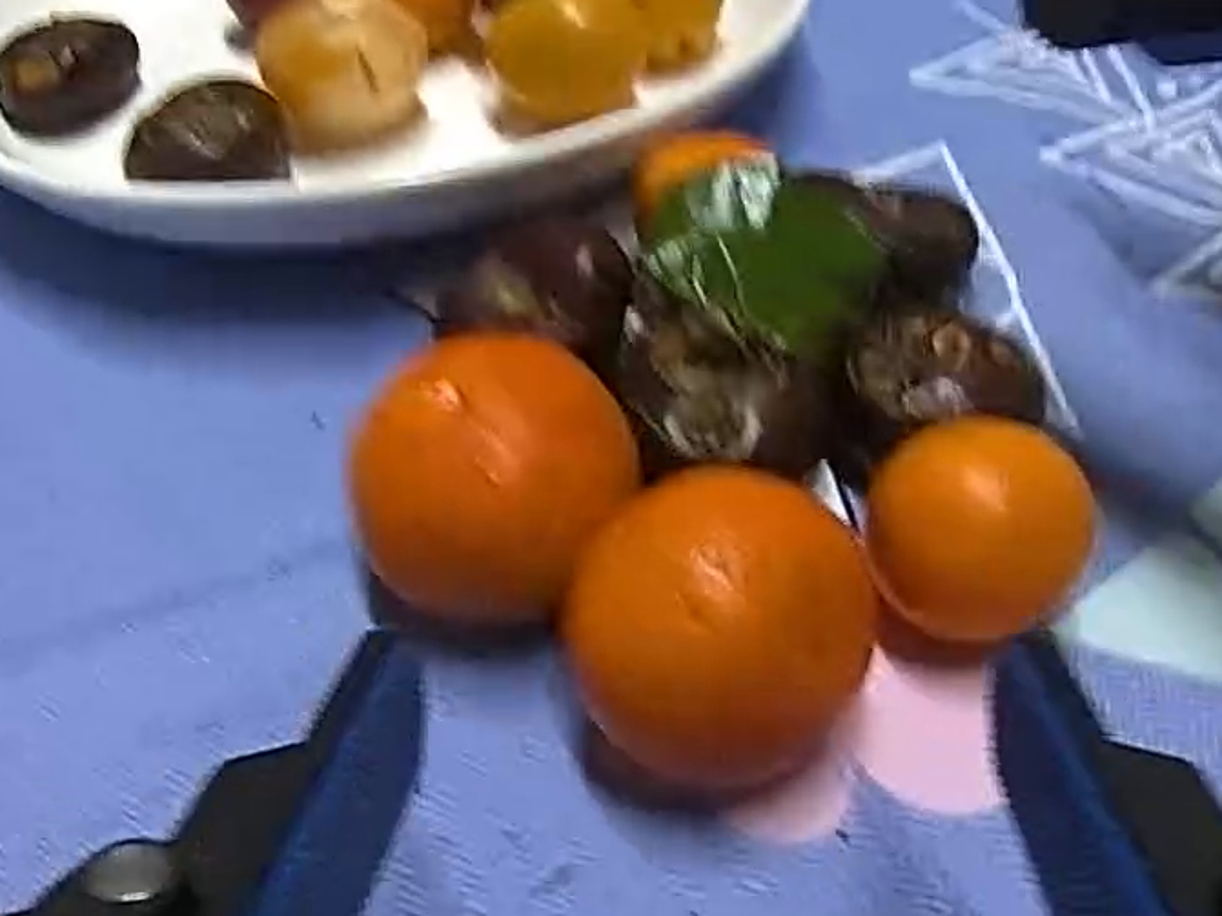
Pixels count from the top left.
1. Suppose the robot picks up the green leaf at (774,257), then the dark brown fruit at (66,77). Which way does its hand move between the picks, right or left?
Left.
2. In a horizontally mirrored copy of this shot, the dark brown fruit at (66,77) sits on which side of the green leaf, right or left?
Right.
